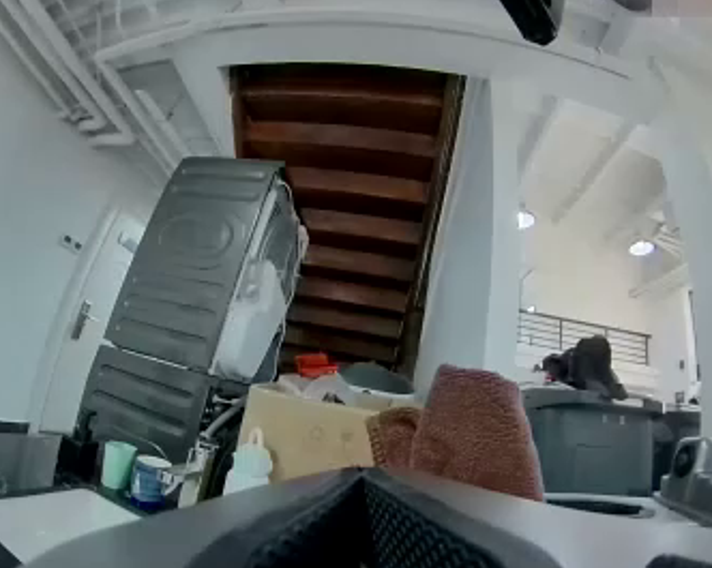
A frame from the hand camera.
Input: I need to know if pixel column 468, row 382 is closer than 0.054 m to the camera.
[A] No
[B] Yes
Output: [A]
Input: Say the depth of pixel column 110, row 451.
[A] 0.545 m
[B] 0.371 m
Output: [A]
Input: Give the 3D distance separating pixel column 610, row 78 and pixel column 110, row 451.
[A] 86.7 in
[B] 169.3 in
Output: [A]
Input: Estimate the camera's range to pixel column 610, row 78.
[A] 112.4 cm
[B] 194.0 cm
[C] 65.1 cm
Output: [A]
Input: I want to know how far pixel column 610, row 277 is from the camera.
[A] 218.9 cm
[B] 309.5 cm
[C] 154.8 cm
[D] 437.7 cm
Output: [B]
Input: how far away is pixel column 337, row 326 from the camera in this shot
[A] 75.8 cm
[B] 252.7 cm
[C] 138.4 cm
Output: [B]
